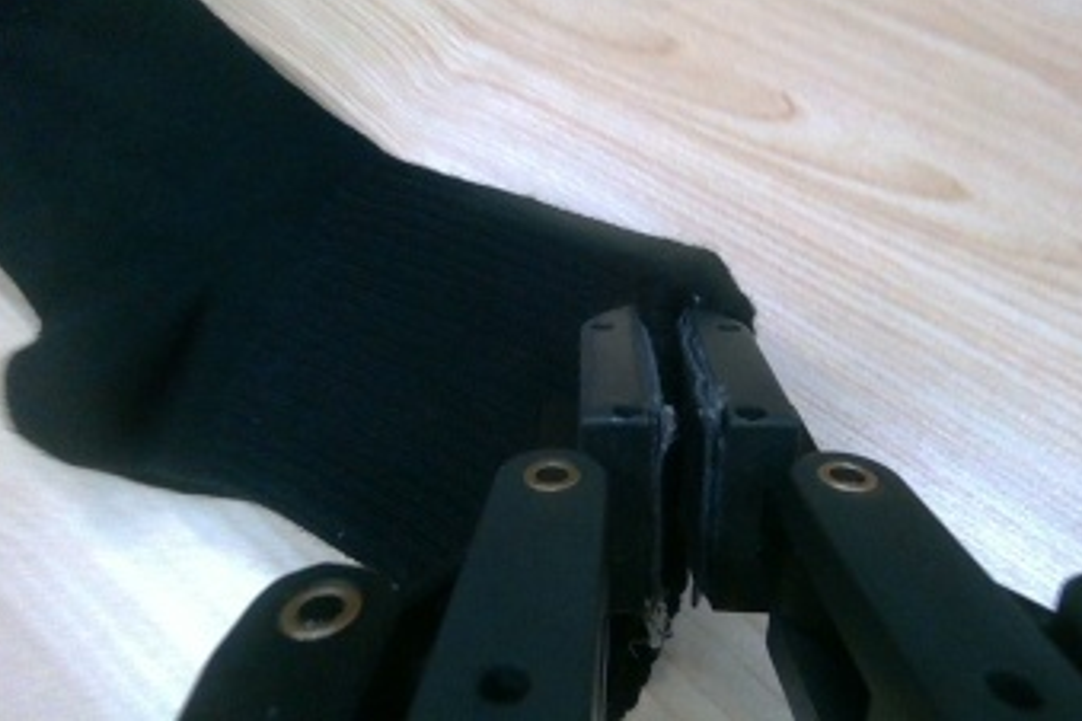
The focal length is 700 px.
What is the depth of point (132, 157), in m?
0.189
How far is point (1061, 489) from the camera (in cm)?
14.9
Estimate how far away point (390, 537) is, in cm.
13.1
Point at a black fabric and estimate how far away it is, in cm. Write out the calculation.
Location: (314, 304)
Edges: (153, 483), (339, 123)
Size in the image = sqrt((339 - 153)^2 + (483 - 123)^2) = 405 px
Actual size ≈ 10.5 cm
Distance from the camera = focal length * actual size / size in the image = 700 * 10.5 / 405 = 18.1 cm
